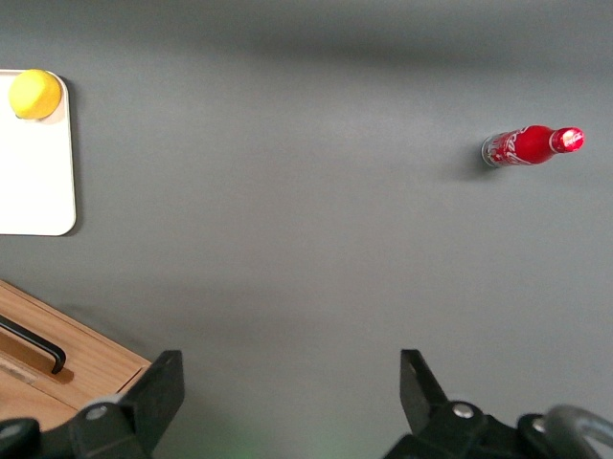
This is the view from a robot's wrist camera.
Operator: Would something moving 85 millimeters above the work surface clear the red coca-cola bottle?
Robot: no
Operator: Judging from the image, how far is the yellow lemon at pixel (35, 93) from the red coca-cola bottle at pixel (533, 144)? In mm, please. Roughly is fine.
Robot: 702
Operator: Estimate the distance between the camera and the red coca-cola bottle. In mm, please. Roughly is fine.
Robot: 460
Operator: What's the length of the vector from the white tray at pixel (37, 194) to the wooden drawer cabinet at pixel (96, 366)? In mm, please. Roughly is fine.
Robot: 303
